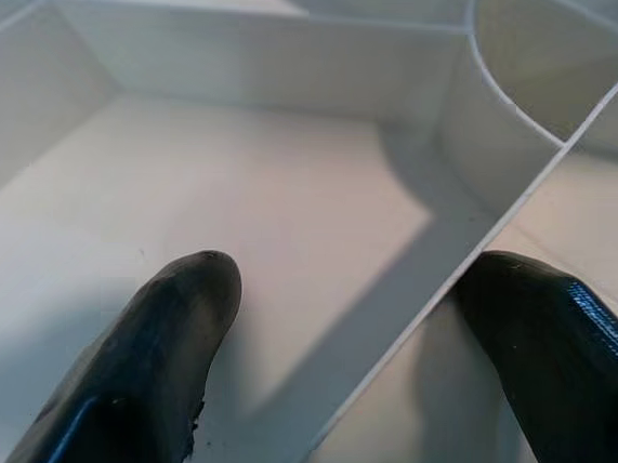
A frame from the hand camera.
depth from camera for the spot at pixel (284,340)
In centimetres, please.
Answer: Roughly 10.7 centimetres from the viewpoint.
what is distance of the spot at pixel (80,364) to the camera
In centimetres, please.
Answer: It's roughly 7.1 centimetres from the lens.
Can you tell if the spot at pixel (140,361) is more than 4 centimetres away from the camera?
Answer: Yes.
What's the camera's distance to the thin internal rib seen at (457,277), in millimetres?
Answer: About 90 millimetres from the camera.
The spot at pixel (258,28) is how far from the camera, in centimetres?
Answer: Close to 12.3 centimetres.
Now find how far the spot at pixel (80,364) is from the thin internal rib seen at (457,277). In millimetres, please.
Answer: It comes to 70 millimetres.
